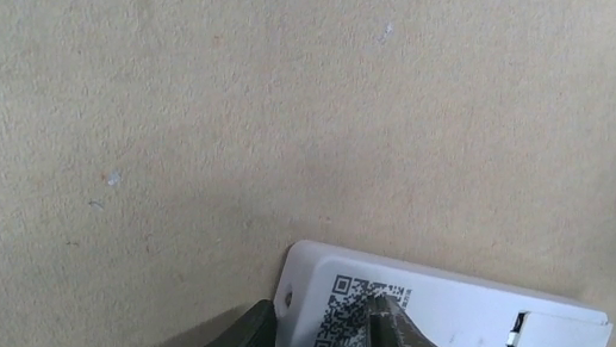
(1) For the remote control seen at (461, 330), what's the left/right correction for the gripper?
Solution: 4.5 cm right
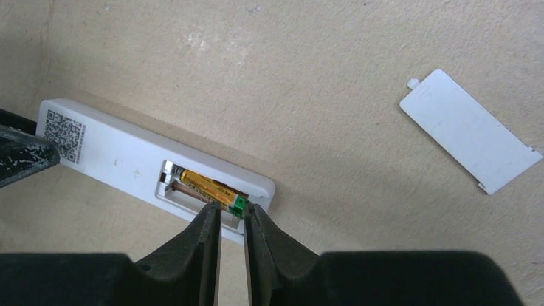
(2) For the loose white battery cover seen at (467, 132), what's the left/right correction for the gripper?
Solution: 10.9 cm right
